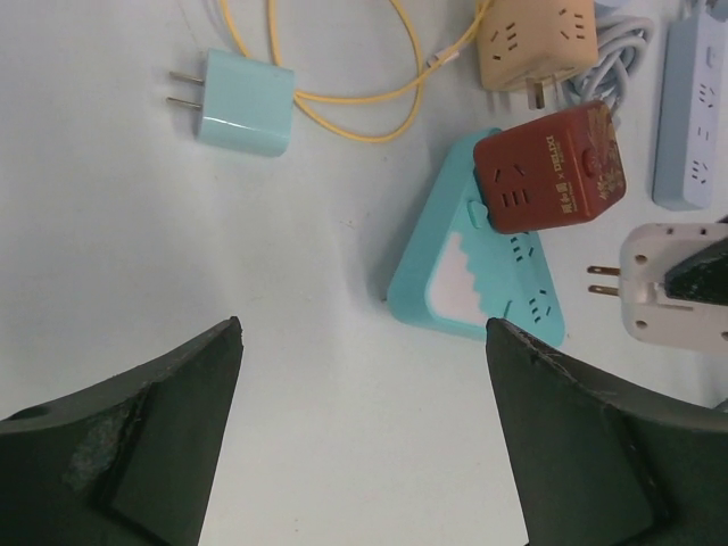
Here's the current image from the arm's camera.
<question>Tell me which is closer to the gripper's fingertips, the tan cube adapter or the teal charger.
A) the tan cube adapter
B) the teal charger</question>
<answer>B)</answer>
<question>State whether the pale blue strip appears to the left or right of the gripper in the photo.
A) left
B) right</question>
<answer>B)</answer>
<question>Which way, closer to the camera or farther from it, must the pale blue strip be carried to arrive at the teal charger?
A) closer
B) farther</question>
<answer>A)</answer>
